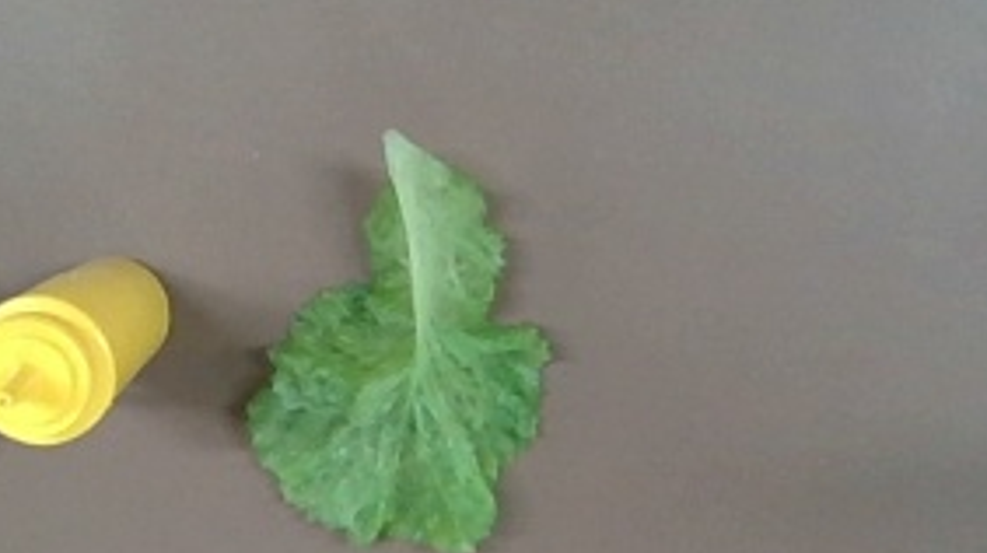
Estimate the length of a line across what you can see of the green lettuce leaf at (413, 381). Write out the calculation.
Physical span ≈ 14.0 cm
Edges: (336, 528), (494, 227)
Apparent span = √((494 - 336)² + (528 - 227)²) = 340 px
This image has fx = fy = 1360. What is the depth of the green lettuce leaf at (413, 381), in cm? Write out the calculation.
Depth = focal length × physical span / apparent span = 1360 × 14.0 / 340 = 56.0 cm
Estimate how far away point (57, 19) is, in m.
0.535
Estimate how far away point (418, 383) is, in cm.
54.4
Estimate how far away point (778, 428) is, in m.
0.565
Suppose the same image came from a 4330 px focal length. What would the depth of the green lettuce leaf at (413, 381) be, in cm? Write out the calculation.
Depth = focal length × physical span / apparent span = 4330 × 14.0 / 340 = 178.3 cm
